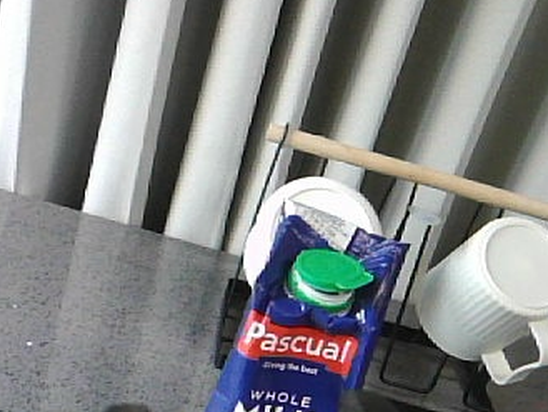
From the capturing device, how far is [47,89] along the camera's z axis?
2.488ft

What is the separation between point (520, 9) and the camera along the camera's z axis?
0.695m

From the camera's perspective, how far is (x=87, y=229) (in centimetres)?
76.3

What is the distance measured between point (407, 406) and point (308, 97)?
0.296 m

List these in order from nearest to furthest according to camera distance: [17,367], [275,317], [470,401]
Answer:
[275,317] < [17,367] < [470,401]

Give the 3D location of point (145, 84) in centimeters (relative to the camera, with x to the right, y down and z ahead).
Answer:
(-11.7, -11.0, 74.7)

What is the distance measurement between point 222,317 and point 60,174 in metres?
0.248

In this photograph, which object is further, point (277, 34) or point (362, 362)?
point (277, 34)

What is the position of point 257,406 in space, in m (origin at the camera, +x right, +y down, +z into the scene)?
(-0.007, 0.087, 0.354)

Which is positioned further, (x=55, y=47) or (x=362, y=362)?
(x=55, y=47)

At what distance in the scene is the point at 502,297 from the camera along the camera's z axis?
55.7 centimetres

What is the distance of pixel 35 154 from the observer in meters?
0.784

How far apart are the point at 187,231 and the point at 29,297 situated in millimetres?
212

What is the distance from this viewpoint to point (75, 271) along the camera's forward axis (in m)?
0.687

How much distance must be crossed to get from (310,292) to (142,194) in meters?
0.478

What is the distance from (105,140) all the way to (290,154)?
19.2 cm

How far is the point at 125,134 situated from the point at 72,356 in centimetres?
26.1

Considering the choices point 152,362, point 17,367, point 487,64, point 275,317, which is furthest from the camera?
point 487,64

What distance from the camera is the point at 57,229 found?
745 millimetres

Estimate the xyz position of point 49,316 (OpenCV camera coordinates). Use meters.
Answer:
(-0.170, 0.083, 0.614)

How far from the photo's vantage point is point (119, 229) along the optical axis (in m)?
0.783

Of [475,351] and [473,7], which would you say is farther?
[473,7]

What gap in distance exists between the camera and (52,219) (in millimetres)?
760
